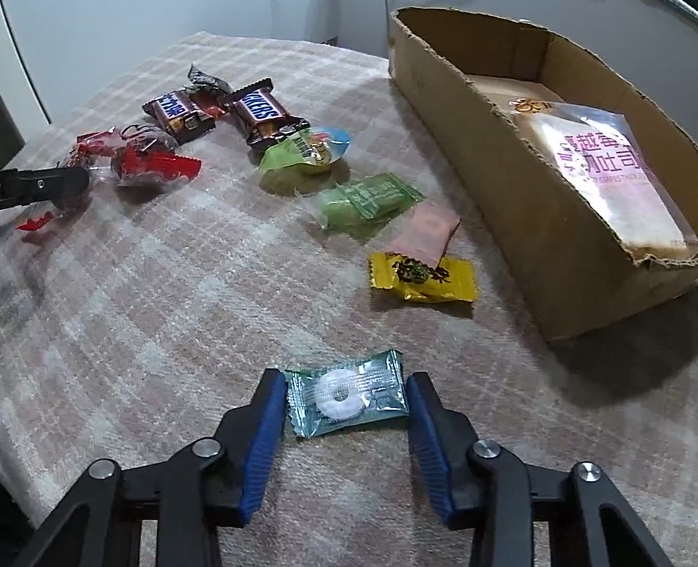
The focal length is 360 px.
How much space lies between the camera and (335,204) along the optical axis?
161 mm

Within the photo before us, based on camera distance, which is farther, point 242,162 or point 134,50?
point 134,50

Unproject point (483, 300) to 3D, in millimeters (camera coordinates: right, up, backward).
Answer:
(58, -7, -147)

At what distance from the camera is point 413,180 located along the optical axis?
18.9 centimetres

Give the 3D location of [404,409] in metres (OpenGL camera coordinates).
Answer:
(0.019, -0.043, -0.115)

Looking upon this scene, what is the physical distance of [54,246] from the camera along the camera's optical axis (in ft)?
0.53

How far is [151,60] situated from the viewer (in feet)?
1.08

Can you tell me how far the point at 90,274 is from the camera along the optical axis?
0.15 m

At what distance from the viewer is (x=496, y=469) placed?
0.224 feet

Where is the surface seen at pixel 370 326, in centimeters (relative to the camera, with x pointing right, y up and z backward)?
(0.8, -1.7, -13.9)

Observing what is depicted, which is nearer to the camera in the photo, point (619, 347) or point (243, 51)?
point (619, 347)

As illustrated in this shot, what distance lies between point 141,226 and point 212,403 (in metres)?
0.11

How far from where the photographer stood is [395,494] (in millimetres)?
103

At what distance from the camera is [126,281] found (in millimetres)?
149

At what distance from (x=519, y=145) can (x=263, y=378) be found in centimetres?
12.2

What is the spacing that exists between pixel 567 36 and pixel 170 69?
0.61m

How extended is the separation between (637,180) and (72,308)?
0.952 ft

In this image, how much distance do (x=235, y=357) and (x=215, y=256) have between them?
5.2 cm

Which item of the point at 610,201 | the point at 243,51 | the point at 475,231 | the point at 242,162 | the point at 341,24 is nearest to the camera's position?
the point at 610,201

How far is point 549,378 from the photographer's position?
4.92 inches

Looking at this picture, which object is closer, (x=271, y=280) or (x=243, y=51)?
(x=271, y=280)

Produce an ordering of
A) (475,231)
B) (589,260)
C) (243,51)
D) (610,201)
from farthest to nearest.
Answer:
(243,51)
(475,231)
(610,201)
(589,260)

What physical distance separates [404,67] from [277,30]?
0.47 metres
